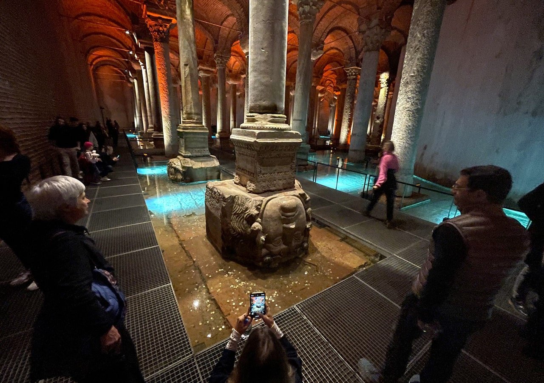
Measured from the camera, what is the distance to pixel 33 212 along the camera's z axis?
1019 millimetres

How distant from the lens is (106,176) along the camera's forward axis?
6.19m

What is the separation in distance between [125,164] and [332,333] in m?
8.58

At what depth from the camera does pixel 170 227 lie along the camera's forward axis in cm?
411

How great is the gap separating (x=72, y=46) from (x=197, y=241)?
14.6 meters

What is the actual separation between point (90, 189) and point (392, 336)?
20.6 feet

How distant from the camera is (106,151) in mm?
7379

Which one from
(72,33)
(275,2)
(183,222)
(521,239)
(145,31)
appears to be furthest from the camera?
(72,33)

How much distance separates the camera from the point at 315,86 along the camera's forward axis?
1798 centimetres

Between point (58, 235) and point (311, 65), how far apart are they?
962 centimetres

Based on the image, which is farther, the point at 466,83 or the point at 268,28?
the point at 466,83

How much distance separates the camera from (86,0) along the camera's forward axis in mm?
10906

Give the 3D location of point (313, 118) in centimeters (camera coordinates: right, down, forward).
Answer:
(349, -614, 1889)

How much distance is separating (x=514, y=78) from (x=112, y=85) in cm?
3238

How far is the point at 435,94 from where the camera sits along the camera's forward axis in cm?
767

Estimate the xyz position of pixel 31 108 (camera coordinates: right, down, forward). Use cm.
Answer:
(-537, -185, 501)

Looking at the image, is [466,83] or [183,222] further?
[466,83]

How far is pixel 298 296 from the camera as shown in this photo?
8.45ft

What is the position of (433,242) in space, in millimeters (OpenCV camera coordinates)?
(927, 291, 1285)

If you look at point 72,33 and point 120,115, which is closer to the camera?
point 72,33

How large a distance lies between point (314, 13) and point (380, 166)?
256 inches

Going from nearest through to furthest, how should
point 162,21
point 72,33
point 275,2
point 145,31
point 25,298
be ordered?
1. point 25,298
2. point 275,2
3. point 162,21
4. point 145,31
5. point 72,33

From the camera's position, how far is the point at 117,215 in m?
3.92
